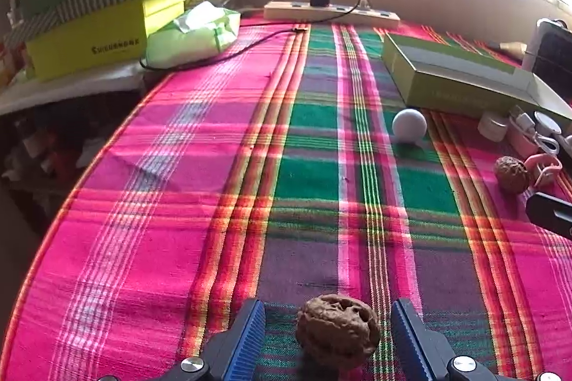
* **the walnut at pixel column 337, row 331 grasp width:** 31 mm
